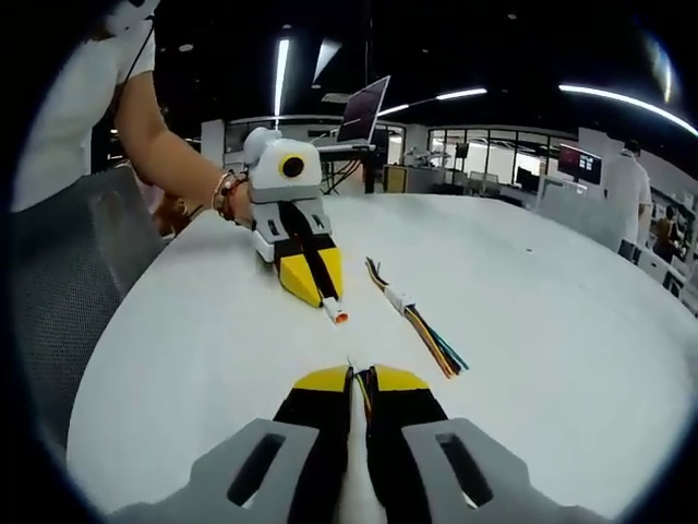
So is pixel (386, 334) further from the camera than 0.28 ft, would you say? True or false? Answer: True.
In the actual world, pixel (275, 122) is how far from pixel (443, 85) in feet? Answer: 14.4 ft.
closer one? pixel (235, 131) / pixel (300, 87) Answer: Pixel (300, 87).
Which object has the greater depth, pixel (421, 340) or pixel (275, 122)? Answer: Pixel (275, 122).
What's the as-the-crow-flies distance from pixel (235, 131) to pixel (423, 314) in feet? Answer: 22.4 ft.
